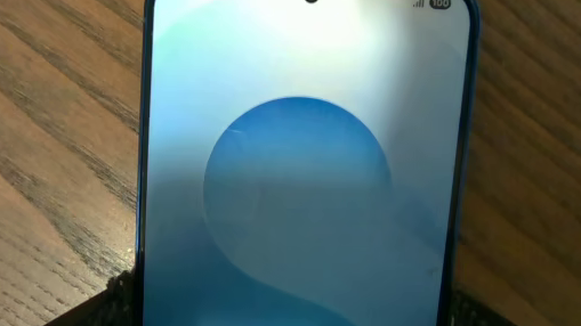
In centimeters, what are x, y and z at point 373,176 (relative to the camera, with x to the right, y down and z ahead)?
(1.8, 0.3, 8.2)

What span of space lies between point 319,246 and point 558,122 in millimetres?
68

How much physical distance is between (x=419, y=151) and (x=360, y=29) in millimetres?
29

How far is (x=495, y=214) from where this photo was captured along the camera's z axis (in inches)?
3.71

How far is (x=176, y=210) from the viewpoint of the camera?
8.3 cm

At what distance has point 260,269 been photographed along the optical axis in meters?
0.084

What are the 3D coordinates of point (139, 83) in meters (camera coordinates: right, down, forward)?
(-0.037, -0.020, 0.092)

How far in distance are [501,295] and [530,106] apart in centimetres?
4.9

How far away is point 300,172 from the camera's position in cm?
8.2

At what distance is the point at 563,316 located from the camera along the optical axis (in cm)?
9.6

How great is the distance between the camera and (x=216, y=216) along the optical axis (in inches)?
3.28

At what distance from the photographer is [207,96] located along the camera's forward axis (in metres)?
0.081

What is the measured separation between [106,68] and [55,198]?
3.6 cm

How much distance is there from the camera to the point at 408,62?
80 mm

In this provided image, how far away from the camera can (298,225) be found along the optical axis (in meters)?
0.083

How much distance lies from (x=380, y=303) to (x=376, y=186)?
0.027m

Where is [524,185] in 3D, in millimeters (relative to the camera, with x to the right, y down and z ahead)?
(60, 6, 94)

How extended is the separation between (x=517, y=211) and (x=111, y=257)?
0.106 m
